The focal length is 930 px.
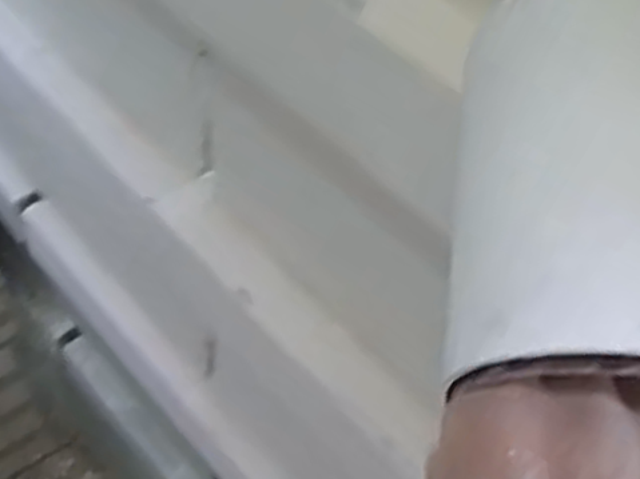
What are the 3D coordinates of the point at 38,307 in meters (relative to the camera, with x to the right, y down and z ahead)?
(-0.399, 0.096, 1.273)

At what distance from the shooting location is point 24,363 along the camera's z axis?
1456 mm

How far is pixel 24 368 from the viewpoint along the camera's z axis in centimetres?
146.5

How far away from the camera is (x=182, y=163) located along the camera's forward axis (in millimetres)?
712

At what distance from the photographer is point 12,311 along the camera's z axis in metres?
1.36

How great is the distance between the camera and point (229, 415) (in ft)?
3.02

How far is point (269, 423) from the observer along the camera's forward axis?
878 millimetres

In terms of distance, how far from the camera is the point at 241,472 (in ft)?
3.02

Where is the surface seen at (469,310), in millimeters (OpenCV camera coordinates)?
(33, 17, 215)

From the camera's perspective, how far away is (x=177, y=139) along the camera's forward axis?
704 mm

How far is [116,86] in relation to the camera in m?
0.73
